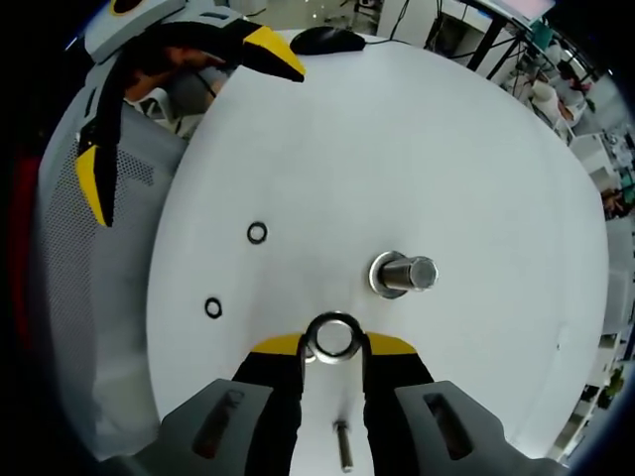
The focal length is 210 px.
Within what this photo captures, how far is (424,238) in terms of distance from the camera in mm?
168

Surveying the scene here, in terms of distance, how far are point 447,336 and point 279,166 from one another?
0.719 feet

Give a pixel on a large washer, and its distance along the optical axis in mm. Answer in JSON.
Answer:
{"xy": [332, 314], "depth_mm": 123}

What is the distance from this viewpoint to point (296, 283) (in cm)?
16.2

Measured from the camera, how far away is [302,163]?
178mm

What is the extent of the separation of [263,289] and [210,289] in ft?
0.163

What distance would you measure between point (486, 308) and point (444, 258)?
7.7 centimetres

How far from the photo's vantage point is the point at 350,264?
0.165m

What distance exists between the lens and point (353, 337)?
4.71 inches

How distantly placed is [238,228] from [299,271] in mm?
64

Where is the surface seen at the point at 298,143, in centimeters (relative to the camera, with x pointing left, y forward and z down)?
(2.5, 18.2, -9.3)

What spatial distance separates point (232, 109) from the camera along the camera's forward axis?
0.628 ft

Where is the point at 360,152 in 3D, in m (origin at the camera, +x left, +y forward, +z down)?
(-0.033, 0.180, -0.083)

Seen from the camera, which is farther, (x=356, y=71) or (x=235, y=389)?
(x=356, y=71)

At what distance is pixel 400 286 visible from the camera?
0.117m

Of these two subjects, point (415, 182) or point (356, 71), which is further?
point (356, 71)

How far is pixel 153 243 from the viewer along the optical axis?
176 mm
